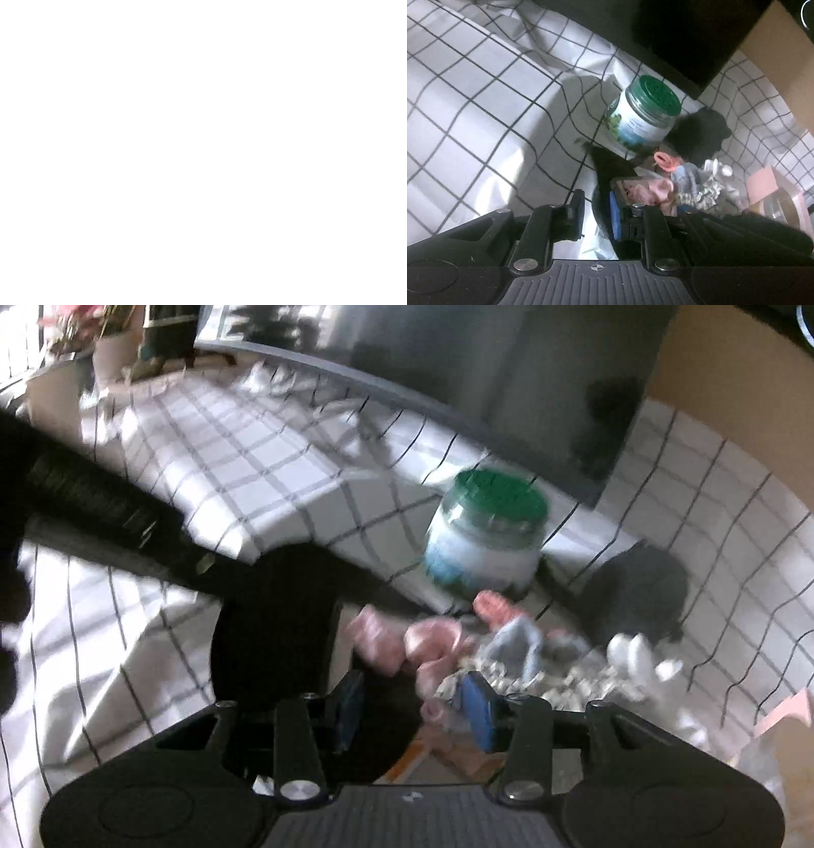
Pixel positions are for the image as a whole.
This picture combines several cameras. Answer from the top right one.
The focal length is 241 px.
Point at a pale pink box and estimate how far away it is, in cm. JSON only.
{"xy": [778, 191], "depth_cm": 25.2}
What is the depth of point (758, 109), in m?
0.388
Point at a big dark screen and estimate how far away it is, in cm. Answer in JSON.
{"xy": [660, 5], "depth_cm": 24.6}
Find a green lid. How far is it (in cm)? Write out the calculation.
Pixel: (655, 93)
Opposite edges: (638, 79), (675, 116)
Span in pixels = sqrt((675 - 638)^2 + (116 - 79)^2) = 52 px
Actual span ≈ 6.0 cm
Depth = focal length * actual span / span in pixels = 241 * 6.0 / 52 = 27.8 cm
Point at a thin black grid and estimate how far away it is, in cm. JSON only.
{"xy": [454, 87], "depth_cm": 19.5}
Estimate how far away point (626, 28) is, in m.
0.274
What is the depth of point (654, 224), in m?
0.085
